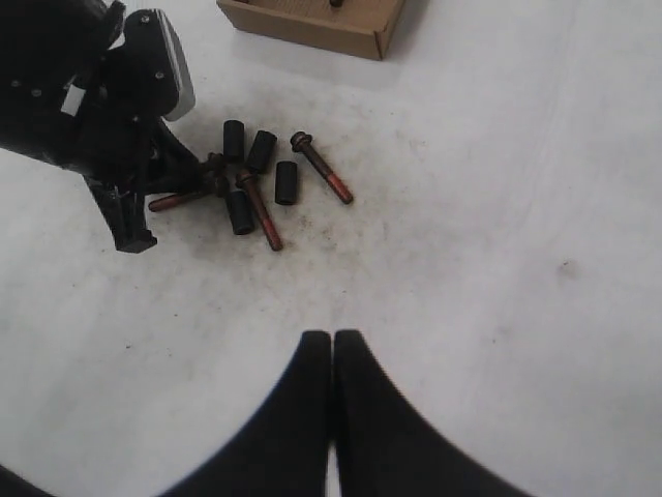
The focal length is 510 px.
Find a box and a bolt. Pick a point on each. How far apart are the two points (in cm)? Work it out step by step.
Box: at (359, 28), depth ~ 41.0 cm
Bolt: at (302, 142), depth ~ 42.3 cm
Offset in the image plane ~ 10.0 cm
Depth offset = 42.3 - 41.0 = 1.3 cm
Total distance = sqrt(offset in the image plane**2 + depth offset**2) = sqrt(10.0**2 + 1.3**2) = 10.1 cm
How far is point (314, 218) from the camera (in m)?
0.418
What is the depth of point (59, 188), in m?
0.477
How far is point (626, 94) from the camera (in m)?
0.391
